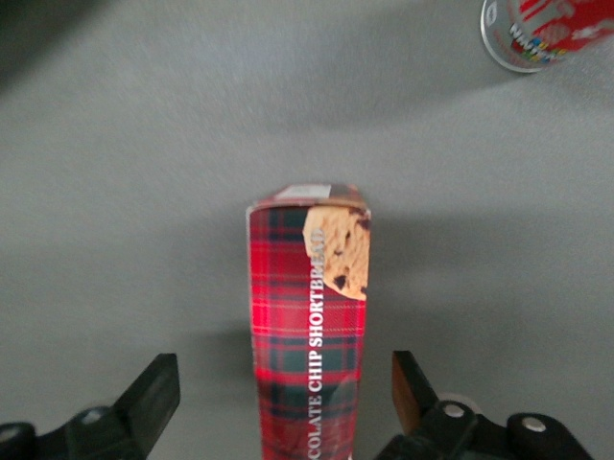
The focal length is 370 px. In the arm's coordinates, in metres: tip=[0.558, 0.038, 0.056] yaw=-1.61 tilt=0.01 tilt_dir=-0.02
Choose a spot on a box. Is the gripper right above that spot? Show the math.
Box: at (309, 325)
Going straight down, the gripper lands at: (282, 354)
Offset right in the image ≈ 0.012 m
Offset up in the image ≈ 0.019 m
Image right, in the arm's axes = (cos(yaw), sin(yaw)) = (cos(-1.61), sin(-1.61)) = (-0.039, -0.999)
Image up, in the arm's axes = (-sin(yaw), cos(yaw)) = (0.999, -0.039)
Move = offset right × image right + offset up × image up = 0.012 × (-0.039, -0.999) + 0.019 × (0.999, -0.039) = (0.019, -0.013) m
New position = tip + move = (0.558, 0.038) + (0.019, -0.013) = (0.577, 0.025) m
Distance to move = √(0.019² + (-0.013)²) = 0.023 m
Lined up (within 0.02 m)? 0.023 ≥ 0.02, so no
